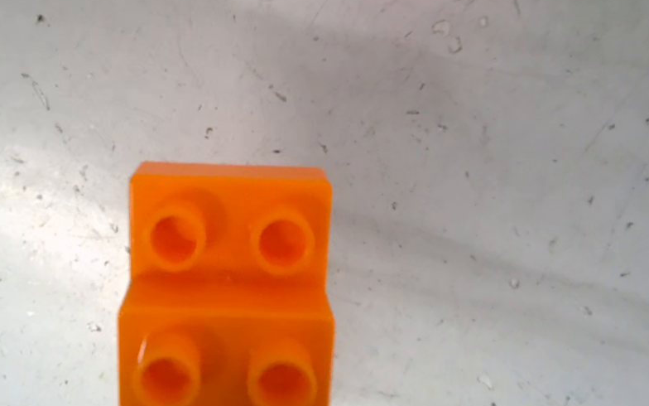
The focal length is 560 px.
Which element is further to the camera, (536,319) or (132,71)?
(536,319)

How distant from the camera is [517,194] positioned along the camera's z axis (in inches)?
5.59

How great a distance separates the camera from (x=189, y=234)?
0.254ft

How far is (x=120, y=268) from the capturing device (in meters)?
0.133

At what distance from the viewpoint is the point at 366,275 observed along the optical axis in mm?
142

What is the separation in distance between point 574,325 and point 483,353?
0.075 feet

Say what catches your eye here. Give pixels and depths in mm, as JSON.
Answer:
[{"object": "long orange lego brick", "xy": [223, 350], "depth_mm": 75}]

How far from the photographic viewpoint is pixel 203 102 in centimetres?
12.4

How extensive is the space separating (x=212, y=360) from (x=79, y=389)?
0.283 ft

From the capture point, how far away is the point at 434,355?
0.497 feet

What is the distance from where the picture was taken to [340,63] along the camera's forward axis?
0.127 m

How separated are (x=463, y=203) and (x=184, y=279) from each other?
0.082m

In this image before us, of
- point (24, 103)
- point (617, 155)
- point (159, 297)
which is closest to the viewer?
point (159, 297)

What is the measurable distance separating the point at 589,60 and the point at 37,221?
13.2cm

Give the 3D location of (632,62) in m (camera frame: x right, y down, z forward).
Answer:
(0.066, -0.030, 0.137)

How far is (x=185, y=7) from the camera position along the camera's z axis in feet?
0.386

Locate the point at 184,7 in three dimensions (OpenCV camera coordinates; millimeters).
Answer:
(-32, -41, 118)
